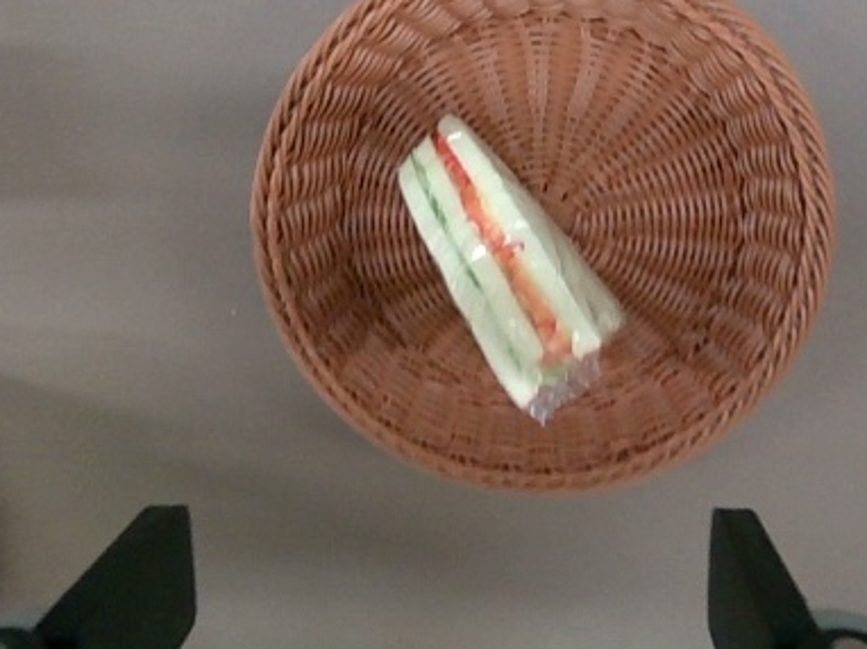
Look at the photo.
What would you say the width of the sandwich is? (Unit: cm) Tell me briefly. Answer: The width across the sandwich works out to 5.9 cm.
distance from camera to the sandwich? (Unit: cm) Tell me briefly. Answer: The depth of the sandwich is 39.1 cm.
From where this photo was taken, how far away is the round reddish-brown basket? (Unit: cm) Tell me briefly. Answer: The distance between the lens and the round reddish-brown basket is 46.0 cm.
